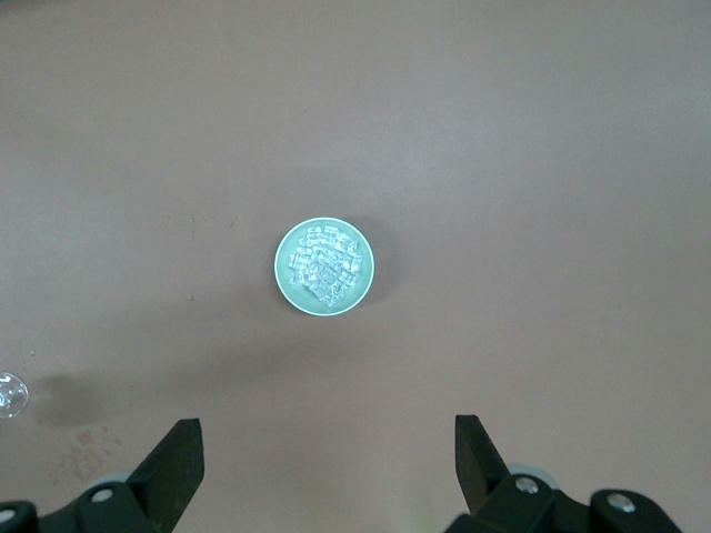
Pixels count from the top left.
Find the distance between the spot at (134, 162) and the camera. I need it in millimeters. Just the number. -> 605
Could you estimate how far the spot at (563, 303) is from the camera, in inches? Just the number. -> 25.3
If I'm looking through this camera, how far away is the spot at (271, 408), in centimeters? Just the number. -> 65.2
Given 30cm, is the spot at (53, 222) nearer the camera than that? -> no
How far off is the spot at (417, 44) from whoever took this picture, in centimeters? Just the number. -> 59.4
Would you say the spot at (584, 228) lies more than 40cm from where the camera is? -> yes
